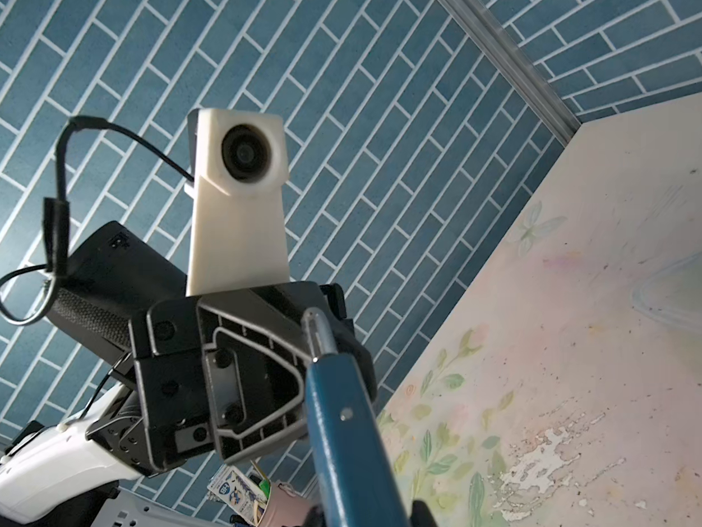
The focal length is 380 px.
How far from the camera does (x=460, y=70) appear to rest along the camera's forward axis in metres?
0.708

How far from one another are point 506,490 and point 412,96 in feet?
1.947

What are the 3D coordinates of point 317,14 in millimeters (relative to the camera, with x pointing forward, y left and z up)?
(651, 52, 368)

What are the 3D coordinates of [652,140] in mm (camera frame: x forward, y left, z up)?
(532, -419, 158)

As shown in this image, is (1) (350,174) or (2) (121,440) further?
(1) (350,174)

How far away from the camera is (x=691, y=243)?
39.4 centimetres

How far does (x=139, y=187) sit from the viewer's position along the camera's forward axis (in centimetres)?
62.7

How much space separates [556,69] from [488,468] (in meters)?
0.620

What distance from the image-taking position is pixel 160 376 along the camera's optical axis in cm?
13.5

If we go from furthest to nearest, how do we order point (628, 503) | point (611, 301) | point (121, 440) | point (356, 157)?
point (356, 157) > point (611, 301) > point (628, 503) > point (121, 440)

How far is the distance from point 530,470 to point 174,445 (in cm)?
38.7

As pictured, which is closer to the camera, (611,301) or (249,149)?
(249,149)

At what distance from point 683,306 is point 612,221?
172mm

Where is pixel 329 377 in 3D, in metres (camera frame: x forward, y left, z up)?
(0.091, 0.005, -0.026)

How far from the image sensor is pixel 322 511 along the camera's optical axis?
83 mm

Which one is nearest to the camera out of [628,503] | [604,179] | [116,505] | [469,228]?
[628,503]

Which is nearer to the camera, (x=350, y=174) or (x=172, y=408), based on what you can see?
(x=172, y=408)

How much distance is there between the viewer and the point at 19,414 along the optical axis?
637 millimetres

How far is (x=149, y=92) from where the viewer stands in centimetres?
61.6

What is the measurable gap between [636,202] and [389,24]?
18.23 inches

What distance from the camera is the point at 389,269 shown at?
2.397ft

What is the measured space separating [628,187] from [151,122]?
702 mm

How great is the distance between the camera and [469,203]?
745mm
